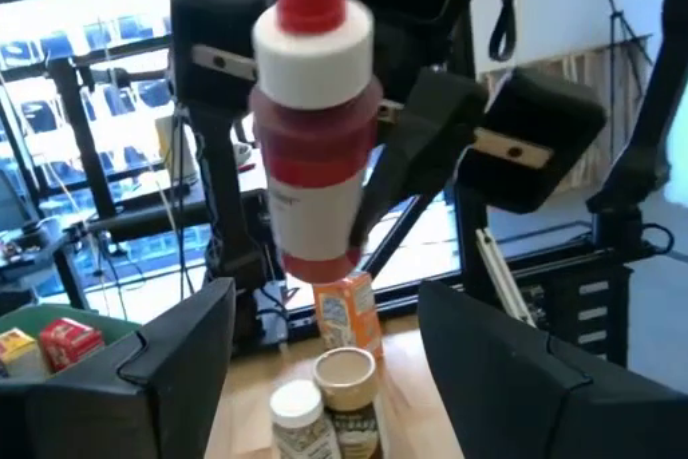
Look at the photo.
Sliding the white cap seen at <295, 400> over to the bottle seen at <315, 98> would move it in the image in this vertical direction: up.
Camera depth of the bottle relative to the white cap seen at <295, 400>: closer.
